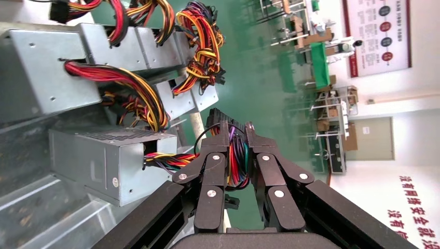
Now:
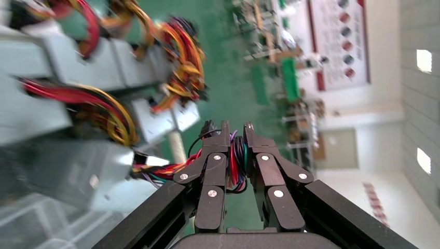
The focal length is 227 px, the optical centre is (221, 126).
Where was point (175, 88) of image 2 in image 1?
[194, 71]
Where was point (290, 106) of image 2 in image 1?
[319, 93]
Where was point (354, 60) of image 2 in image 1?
[393, 42]
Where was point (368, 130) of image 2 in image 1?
[407, 119]
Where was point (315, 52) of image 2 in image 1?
[348, 35]
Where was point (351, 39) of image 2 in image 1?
[390, 18]
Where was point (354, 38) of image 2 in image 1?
[394, 17]
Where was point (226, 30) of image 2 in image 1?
[252, 16]
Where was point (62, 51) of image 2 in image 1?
[93, 37]
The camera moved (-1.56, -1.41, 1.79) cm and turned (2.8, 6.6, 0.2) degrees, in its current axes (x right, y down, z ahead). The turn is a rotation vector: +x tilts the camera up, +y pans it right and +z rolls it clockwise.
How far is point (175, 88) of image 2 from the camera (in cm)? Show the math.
In image 1: (194, 71)
Lens distortion: small
Corrected for the turn = (194, 71) rotated by (-2.8, -6.6, -0.2) degrees = (167, 82)
Parallax in x = 167 - 175 = -8 px, too small to triangulate
Depth ~ 35.8 cm
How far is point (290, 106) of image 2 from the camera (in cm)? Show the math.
In image 1: (319, 93)
Lens distortion: small
Corrected for the turn = (319, 93) rotated by (-2.8, -6.6, -0.2) degrees = (289, 105)
Parallax in x = 289 - 290 = -1 px, too small to triangulate
Depth ~ 584.7 cm
